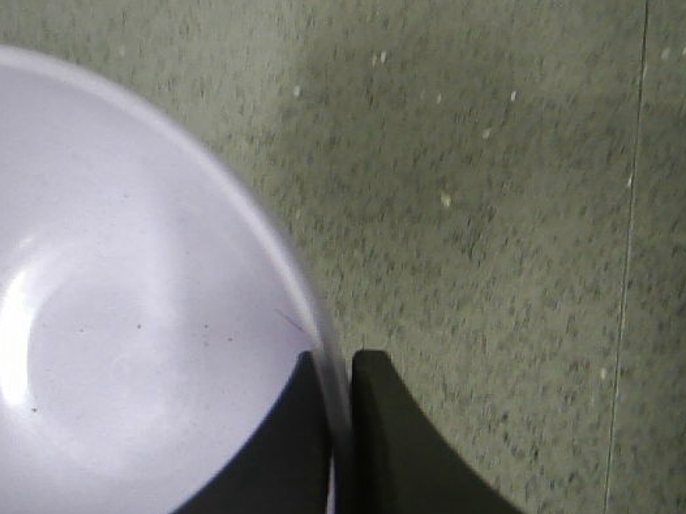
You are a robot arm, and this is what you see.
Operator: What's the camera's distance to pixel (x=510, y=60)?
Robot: 35.1 cm
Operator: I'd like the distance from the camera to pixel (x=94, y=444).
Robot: 15.5 cm
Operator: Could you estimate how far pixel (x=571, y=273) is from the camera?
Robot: 32.0 cm
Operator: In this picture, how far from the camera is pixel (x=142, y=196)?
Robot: 13.9 cm
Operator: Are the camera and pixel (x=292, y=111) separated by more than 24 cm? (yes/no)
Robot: yes
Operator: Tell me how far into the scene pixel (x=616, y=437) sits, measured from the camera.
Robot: 30.2 cm
